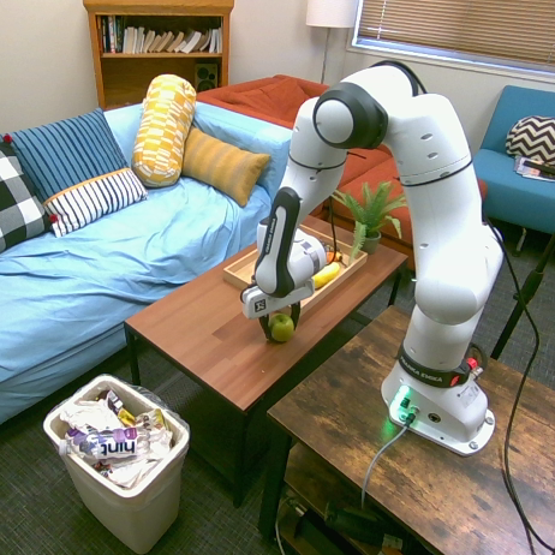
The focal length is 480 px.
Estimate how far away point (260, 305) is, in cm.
119.9
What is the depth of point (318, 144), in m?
0.88
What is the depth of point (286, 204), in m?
0.94
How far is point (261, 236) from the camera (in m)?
1.11
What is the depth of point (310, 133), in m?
0.88
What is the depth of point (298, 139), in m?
0.91
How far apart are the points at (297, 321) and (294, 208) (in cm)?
44.2
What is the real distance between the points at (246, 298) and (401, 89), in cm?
59.3
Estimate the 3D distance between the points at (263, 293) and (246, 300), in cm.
4.6
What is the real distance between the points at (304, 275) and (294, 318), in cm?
27.4
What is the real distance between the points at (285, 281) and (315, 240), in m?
0.14
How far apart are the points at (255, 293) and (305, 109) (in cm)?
47.1
